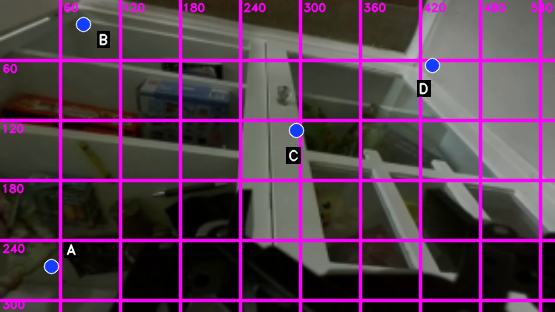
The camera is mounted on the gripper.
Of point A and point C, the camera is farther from point A.
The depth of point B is 98.3 cm.
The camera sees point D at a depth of 93.2 cm.
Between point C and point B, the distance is 86.3 cm.
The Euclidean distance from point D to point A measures 108.5 cm.
